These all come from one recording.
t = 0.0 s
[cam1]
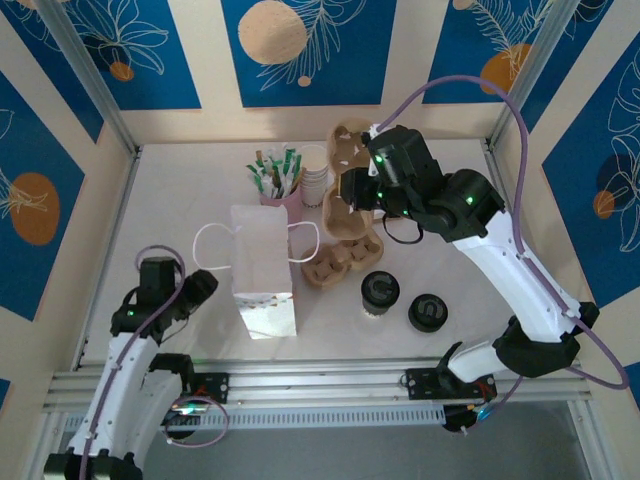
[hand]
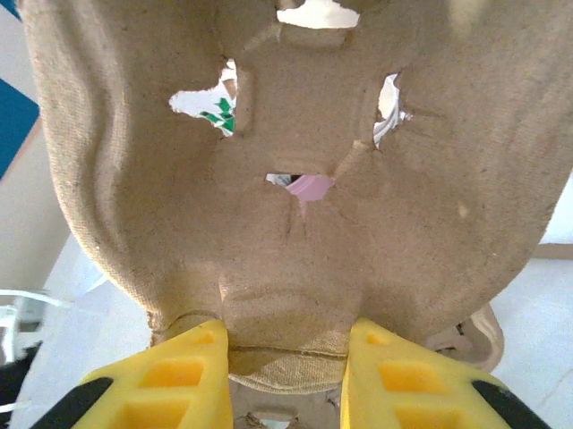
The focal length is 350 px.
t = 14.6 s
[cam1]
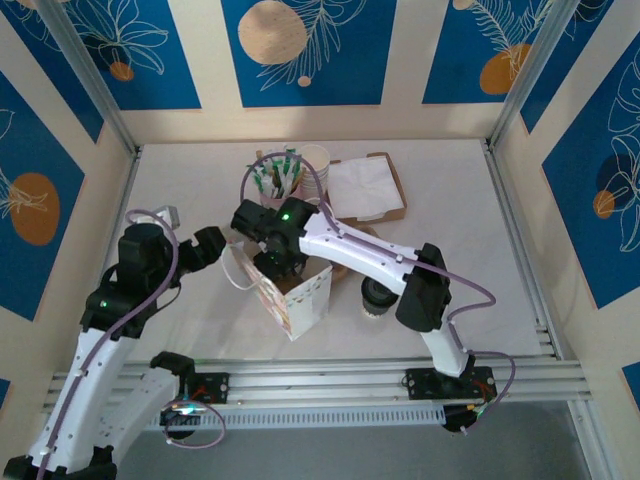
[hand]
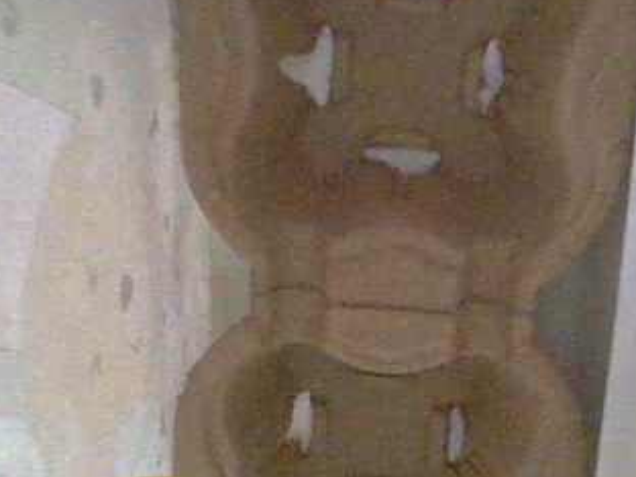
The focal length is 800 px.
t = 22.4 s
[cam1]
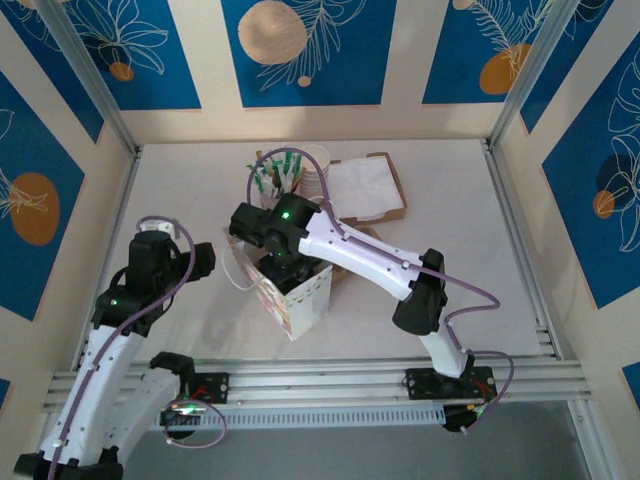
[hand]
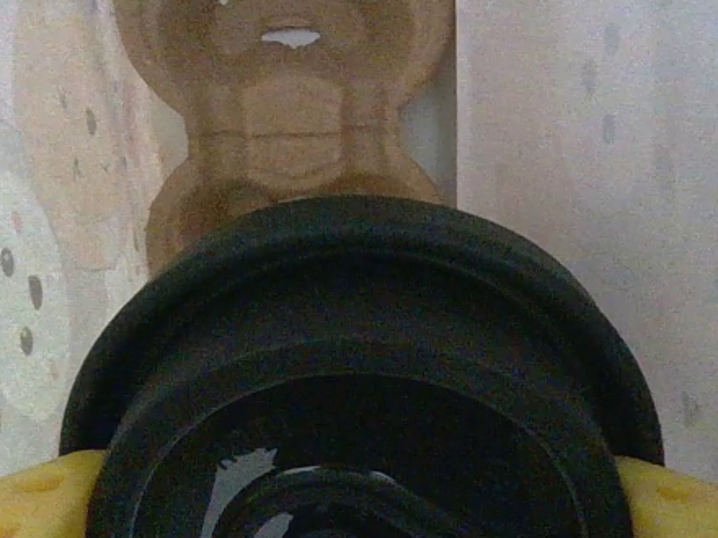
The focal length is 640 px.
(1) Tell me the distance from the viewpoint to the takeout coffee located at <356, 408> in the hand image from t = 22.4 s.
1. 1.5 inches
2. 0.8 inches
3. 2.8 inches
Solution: 3
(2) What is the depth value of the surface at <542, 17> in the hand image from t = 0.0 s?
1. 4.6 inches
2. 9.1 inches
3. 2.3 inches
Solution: 3
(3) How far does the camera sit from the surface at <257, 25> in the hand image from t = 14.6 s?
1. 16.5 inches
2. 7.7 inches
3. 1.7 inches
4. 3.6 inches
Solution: 2
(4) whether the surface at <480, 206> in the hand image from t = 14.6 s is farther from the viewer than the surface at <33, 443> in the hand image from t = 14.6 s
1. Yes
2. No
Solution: 1
